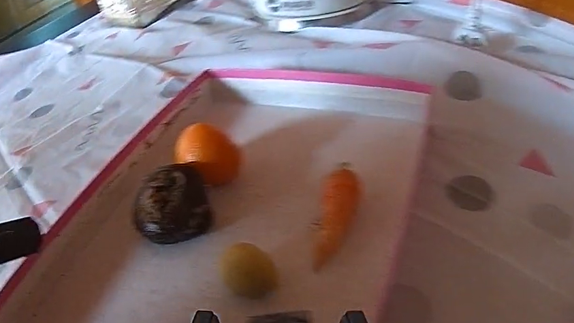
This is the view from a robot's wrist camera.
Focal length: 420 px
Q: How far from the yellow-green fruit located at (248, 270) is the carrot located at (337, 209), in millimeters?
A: 58 mm
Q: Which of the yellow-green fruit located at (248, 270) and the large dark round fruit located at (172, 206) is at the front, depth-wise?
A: the yellow-green fruit
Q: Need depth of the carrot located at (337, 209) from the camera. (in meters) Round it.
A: 0.22 m
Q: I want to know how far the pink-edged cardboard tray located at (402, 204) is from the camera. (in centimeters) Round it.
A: 23 cm
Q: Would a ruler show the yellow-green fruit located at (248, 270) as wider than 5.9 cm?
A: no
